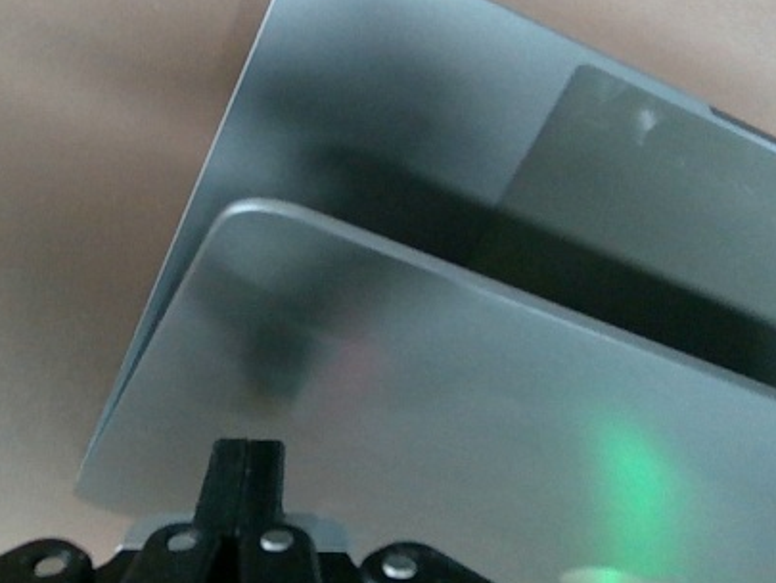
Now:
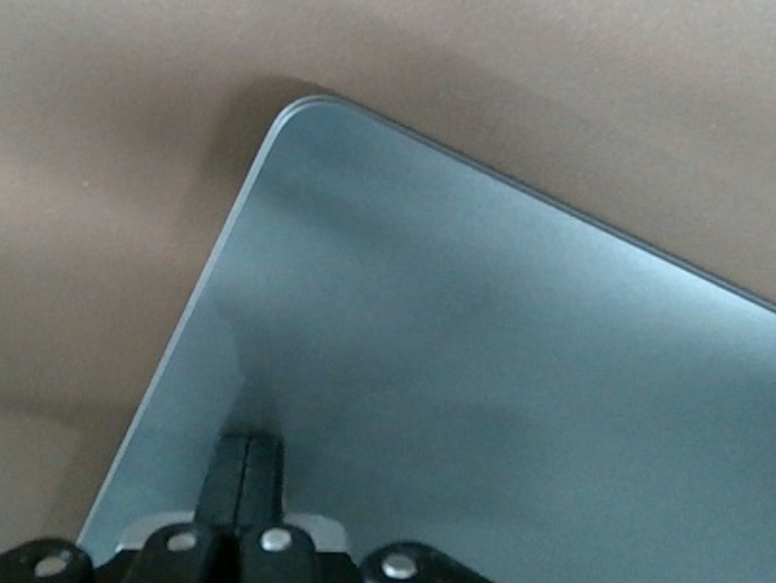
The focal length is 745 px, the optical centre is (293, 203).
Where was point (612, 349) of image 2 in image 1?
[545, 118]
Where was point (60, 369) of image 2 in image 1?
[140, 149]
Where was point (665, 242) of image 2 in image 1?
[583, 36]
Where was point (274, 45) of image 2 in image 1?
out of view
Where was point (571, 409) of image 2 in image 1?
[517, 166]
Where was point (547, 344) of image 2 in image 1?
[496, 114]
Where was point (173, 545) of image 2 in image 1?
on the gripper
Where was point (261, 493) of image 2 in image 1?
on the gripper
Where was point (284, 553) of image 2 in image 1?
on the gripper
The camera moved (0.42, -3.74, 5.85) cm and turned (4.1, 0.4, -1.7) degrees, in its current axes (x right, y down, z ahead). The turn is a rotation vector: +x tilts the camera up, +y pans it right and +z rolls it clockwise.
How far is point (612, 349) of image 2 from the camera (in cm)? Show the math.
Same point in image 1: (545, 118)
Lens distortion: small
Corrected for the turn = (545, 118) rotated by (-4.1, -0.4, 1.7) degrees = (540, 179)
Parallax in y = 179 - 349 = -170 px
Pixels from centre = 179 - 203 = -24 px
Depth = (focal length * move down - pixels from centre * move ahead) / parallax = (745 * (-3.74) - (-24) * 5.85) / (-170) = (-2786.3 - (-140.4)) / (-170) = -2645.9 / (-170) = 15.6 cm
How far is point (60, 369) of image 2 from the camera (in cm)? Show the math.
Same point in image 1: (140, 149)
Lens distortion: small
Corrected for the turn = (140, 149) rotated by (-4.1, -0.4, 1.7) degrees = (136, 198)
Parallax in y = 198 - 369 = -171 px
Pixels from centre = 198 - 203 = -5 px
Depth = (focal length * move down - pixels from centre * move ahead) / parallax = (745 * (-3.74) - (-5) * 5.85) / (-171) = (-2786.3 - (-29.25)) / (-171) = -2757.05 / (-171) = 16.1 cm
